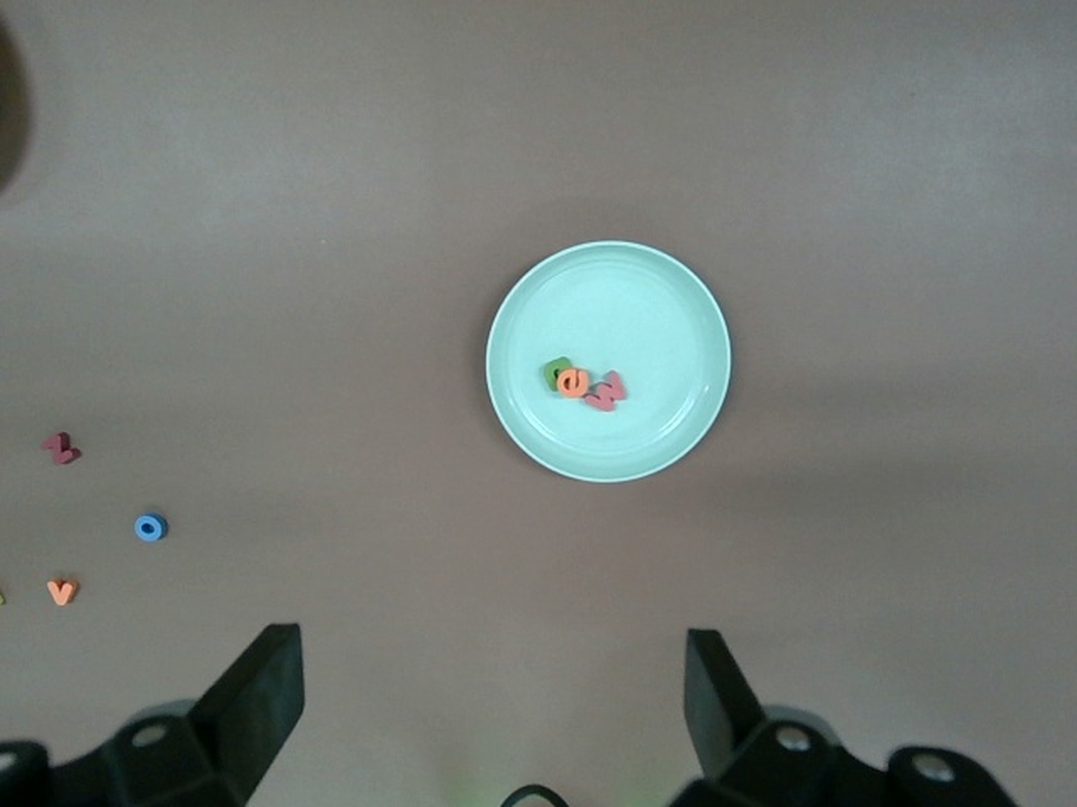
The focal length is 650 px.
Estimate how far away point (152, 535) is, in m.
0.589
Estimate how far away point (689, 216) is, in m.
0.522
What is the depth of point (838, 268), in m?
0.529
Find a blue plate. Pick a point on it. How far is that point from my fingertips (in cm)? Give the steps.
Where the fingertips would meet: at (499, 643), depth ≈ 16.4 cm
Blue plate: at (618, 306), depth ≈ 53.4 cm
Ahead = object depth − fingertip depth = 53.4 − 16.4 = 37.0 cm
Right of the fingertips ≈ 7.3 cm
Down from the fingertips ≈ -14.1 cm
Total distance = √(ahead² + right² + down²) = √(37.0² + 7.3² + (-14.1)²) = 40.3 cm
